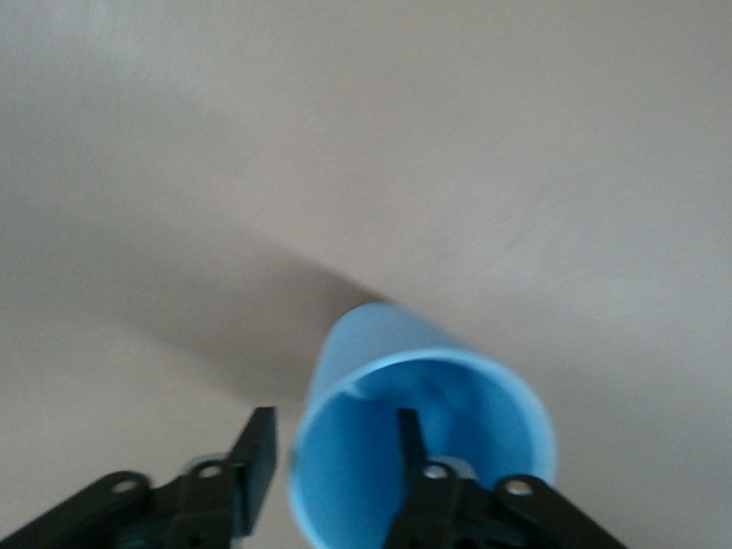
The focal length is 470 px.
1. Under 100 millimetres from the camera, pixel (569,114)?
No.
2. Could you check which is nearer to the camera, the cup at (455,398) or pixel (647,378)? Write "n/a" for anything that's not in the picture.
The cup at (455,398).
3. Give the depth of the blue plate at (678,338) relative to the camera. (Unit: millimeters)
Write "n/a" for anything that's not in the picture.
n/a
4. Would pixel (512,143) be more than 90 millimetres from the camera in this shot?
Yes.
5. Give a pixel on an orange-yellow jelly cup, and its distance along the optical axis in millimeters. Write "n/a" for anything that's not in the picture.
n/a
